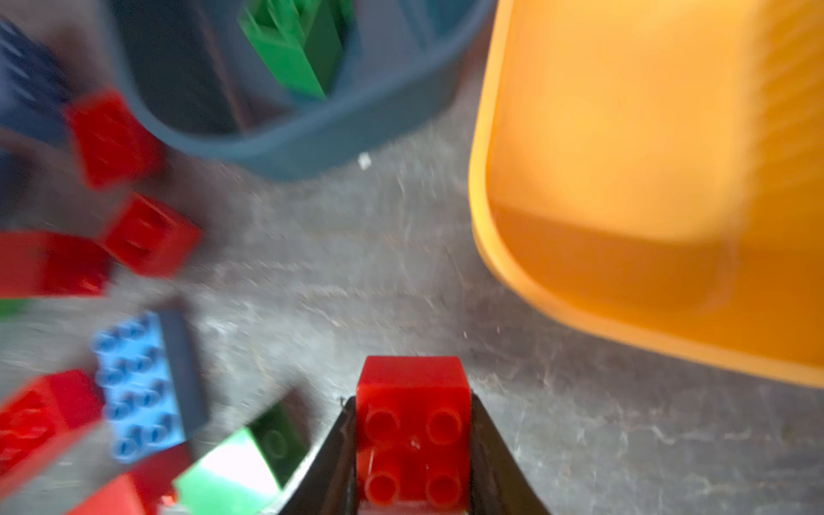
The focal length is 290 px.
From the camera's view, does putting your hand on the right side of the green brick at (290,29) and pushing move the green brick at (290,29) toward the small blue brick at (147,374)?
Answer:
yes
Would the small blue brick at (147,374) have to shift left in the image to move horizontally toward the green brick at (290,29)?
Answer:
no
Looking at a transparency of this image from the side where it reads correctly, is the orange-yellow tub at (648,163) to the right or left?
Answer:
right
